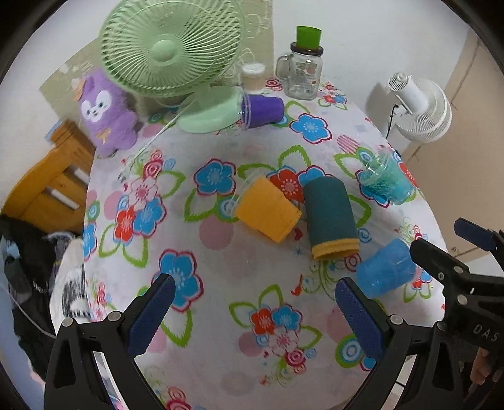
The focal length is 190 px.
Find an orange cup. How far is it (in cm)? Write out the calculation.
Location: (268, 213)
Endpoints: (244, 192), (292, 230)
Size in pixels = sqrt((292 - 244)^2 + (230 - 192)^2) = 61 px
True size ≈ 7.5 cm
Distance from the camera = focal length * true size / size in pixels = 190 * 7.5 / 61 = 23.4 cm
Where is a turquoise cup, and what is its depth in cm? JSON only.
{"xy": [384, 177], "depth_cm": 24.5}
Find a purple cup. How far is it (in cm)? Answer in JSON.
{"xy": [263, 110], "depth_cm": 31.7}
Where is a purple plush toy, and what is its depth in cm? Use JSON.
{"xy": [105, 115], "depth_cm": 28.1}
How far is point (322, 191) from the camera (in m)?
0.248
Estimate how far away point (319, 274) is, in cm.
25.6
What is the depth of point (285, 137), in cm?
35.1
